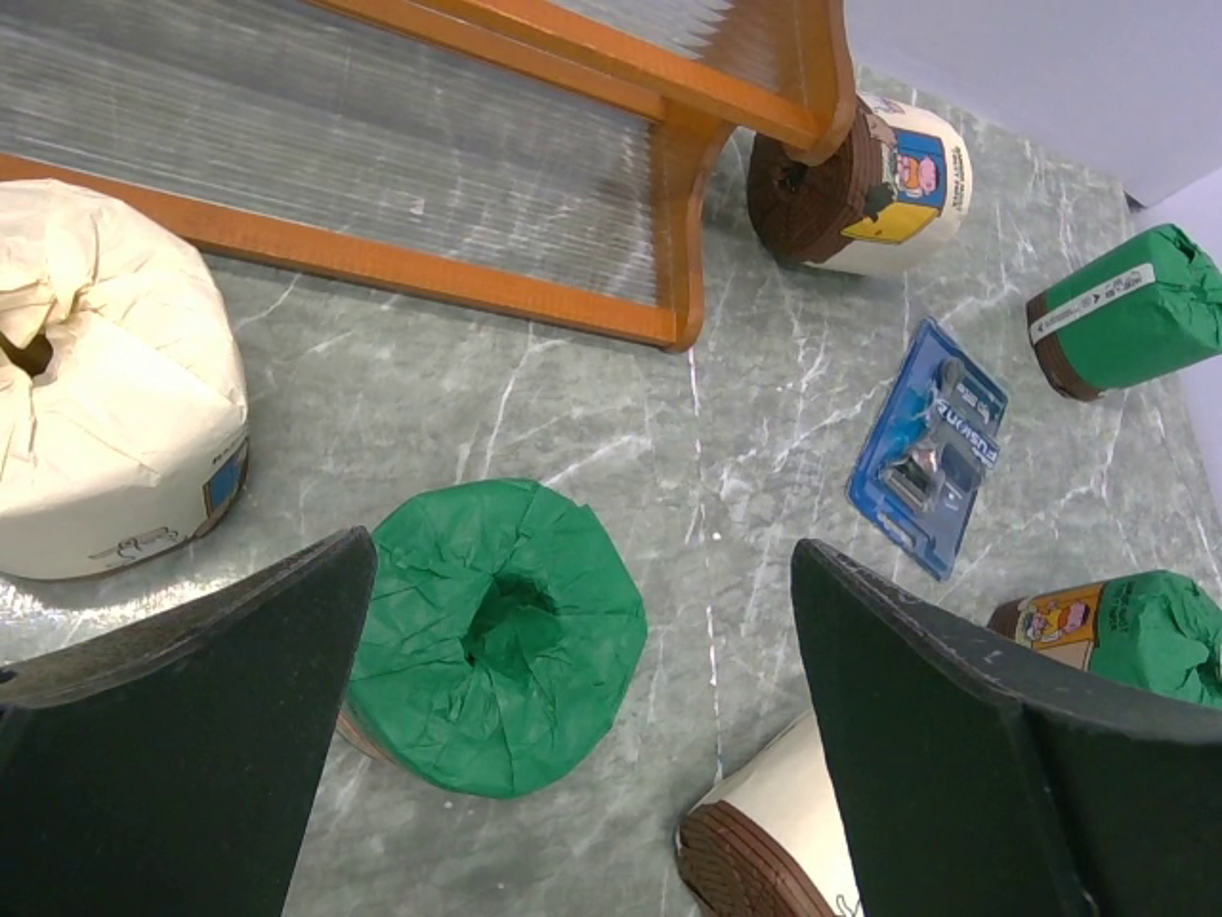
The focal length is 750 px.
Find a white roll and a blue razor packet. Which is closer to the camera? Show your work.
White roll: at (121, 438), depth ≈ 22.7 cm
Blue razor packet: at (930, 449), depth ≈ 53.2 cm
Comparison: 22.7 < 53.2
Closer to the camera: white roll
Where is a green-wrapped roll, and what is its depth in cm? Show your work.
Location: (1135, 316)
Endpoints: (1104, 254), (1153, 376)
Apparent span = √((1153 - 1104)² + (376 - 254)²) = 131 px
Real span ≈ 10.9 cm
Distance = focal length · real span / apparent span = 750 · 10.9 / 131 = 62.4 cm
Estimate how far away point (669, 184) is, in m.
0.486
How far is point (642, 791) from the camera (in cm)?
38.4
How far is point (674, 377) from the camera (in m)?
0.471
